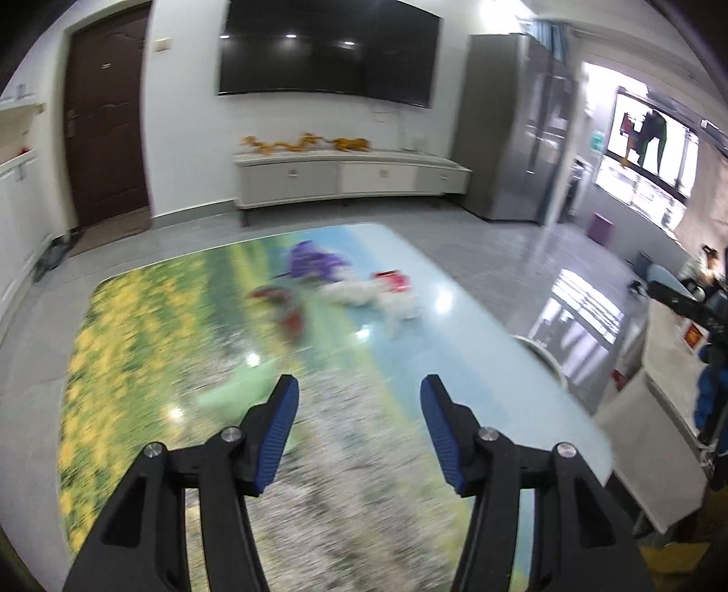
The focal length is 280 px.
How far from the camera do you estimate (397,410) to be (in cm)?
24.9

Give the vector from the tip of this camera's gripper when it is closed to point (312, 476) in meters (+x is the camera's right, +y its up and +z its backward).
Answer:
(-0.038, -0.101, -0.061)

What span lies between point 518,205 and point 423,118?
114.1 centimetres

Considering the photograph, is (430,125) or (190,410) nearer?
(190,410)

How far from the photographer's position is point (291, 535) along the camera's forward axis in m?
0.15

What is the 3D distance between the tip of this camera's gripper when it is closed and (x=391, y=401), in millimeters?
141

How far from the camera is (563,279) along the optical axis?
5.092 feet

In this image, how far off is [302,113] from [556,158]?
2.37 metres

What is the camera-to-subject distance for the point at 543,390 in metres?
0.28

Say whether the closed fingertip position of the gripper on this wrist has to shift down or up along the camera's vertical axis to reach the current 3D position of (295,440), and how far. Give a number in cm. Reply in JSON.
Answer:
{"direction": "down", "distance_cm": 7.9}

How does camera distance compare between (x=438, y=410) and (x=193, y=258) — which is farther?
(x=193, y=258)

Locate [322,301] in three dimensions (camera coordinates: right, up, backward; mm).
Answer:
(-48, 6, -359)

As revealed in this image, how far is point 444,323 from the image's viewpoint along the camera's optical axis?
352mm

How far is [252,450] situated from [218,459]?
11 mm

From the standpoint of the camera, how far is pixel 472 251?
1605mm

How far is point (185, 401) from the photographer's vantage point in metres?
0.22

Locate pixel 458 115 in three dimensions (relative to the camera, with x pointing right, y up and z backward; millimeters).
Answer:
(875, 1685, -1935)

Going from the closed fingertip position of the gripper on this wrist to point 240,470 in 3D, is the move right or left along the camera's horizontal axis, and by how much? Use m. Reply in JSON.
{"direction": "left", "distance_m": 0.033}

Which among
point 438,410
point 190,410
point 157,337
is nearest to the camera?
point 438,410

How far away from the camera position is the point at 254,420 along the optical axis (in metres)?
0.08

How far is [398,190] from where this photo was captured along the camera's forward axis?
188.9 centimetres

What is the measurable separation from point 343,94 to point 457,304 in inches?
72.03

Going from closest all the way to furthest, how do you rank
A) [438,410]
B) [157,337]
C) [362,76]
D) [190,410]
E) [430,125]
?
[438,410]
[190,410]
[157,337]
[362,76]
[430,125]

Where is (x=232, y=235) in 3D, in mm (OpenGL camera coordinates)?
(-726, 407, -1447)

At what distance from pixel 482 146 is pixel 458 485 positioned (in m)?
2.46

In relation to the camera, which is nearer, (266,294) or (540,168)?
(266,294)

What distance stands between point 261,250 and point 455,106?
2.42 metres
